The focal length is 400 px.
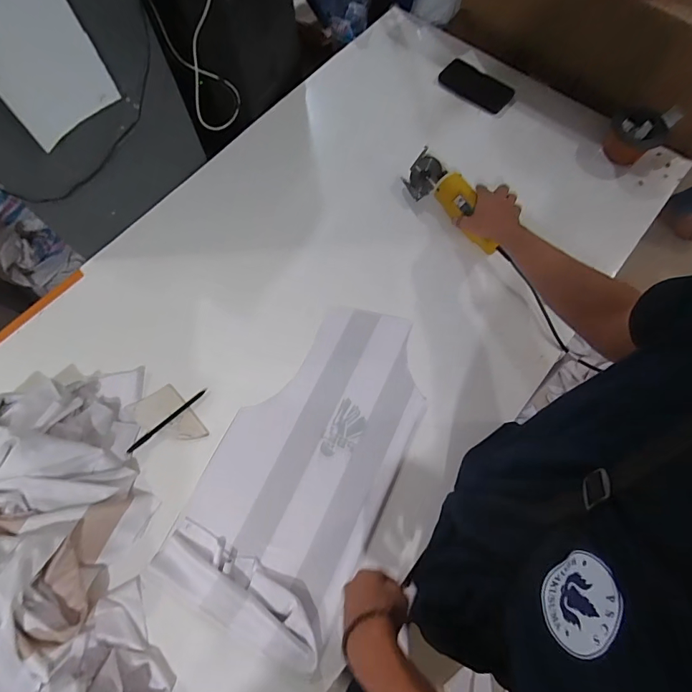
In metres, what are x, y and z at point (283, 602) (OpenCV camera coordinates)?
(-0.088, 0.359, 0.560)

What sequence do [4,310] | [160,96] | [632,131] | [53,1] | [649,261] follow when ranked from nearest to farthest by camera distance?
1. [53,1]
2. [160,96]
3. [632,131]
4. [4,310]
5. [649,261]

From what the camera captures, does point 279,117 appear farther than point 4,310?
No

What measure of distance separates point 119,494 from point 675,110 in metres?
1.209

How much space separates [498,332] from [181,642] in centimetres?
67.5

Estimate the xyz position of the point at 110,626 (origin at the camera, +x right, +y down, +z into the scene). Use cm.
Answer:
(-32.4, 38.6, 55.1)

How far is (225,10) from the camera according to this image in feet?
2.932

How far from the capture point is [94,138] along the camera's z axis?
635mm

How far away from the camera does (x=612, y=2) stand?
0.845m

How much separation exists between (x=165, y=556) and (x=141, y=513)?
7.5cm

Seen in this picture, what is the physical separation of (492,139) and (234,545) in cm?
97.6

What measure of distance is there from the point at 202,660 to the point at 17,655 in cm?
22.0

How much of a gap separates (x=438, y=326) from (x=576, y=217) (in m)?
0.450

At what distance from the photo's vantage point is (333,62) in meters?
0.868

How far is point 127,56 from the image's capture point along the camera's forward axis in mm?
586

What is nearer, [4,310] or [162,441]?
[162,441]

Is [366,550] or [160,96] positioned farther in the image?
[160,96]

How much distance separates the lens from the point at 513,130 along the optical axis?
894 mm

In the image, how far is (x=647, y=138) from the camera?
0.805 metres

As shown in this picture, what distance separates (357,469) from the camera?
0.637m

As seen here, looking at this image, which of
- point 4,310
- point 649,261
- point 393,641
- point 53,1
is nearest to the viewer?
point 393,641

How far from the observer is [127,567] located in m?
0.578

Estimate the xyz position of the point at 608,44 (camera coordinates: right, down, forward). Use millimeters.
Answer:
(602, -692, 918)
